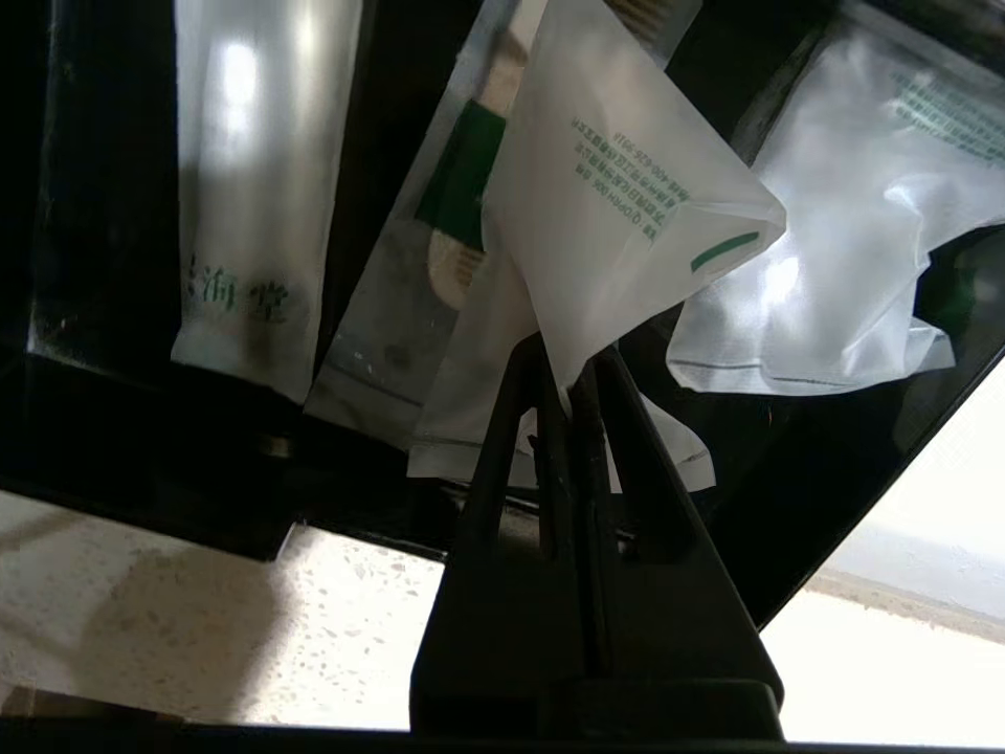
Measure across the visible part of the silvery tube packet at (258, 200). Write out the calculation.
True size ~ 3.3 cm
Endpoints: (179, 200), (334, 201)
Apparent size = sqrt((334 - 179)**2 + (201 - 200)**2) = 155 px
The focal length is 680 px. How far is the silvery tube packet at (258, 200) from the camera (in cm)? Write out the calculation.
Distance from the camera = focal length * true size / apparent size = 680 * 3.3 / 155 = 14.5 cm
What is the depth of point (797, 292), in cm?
14.4
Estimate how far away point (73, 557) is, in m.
0.211
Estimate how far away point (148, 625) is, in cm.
22.5
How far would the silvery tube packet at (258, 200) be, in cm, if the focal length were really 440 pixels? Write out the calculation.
Distance from the camera = focal length * true size / apparent size = 440 * 3.3 / 155 = 9.4 cm
